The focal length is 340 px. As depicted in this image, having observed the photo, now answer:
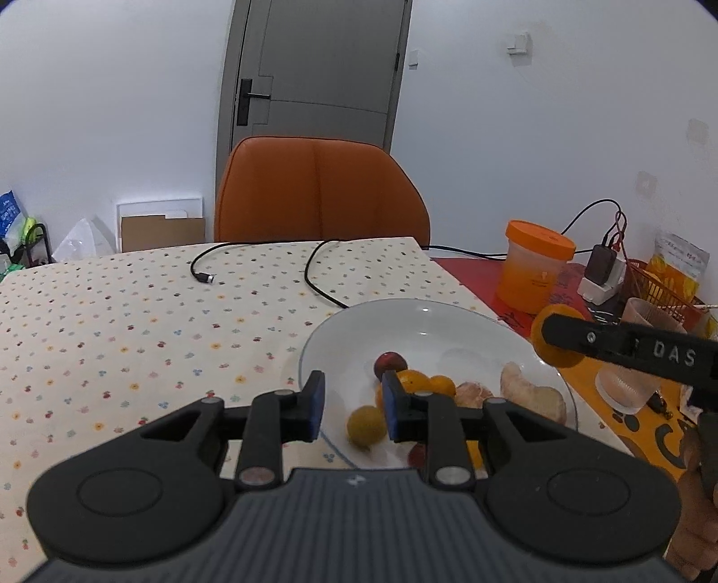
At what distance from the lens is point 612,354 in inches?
4.50

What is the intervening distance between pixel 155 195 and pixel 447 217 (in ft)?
4.40

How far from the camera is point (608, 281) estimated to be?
0.48m

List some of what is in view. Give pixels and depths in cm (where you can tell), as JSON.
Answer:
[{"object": "black cable", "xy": [306, 275]}, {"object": "white plate", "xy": [431, 310], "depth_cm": 30.0}, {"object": "wire basket", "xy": [660, 286]}, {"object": "dark red plum", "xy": [388, 365]}, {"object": "yellow-green fruit", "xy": [366, 426], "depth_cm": 19.3}, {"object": "orange chair", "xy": [320, 192], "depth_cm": 66.1}]

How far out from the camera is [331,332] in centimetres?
25.1

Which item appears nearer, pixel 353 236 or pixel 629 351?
pixel 629 351

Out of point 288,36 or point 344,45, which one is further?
point 344,45

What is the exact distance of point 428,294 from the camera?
40.3cm

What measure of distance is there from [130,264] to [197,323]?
0.617ft

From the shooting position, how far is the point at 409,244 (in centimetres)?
54.1

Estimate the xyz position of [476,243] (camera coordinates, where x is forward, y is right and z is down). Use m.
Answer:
(1.134, 0.429, -0.201)

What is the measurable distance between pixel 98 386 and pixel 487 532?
0.27 meters

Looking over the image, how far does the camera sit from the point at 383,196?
2.294ft

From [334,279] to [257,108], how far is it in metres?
1.32

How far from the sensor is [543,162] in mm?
797

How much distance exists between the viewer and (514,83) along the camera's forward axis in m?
0.82

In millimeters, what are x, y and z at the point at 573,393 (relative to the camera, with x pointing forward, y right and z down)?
(260, 206, 89)
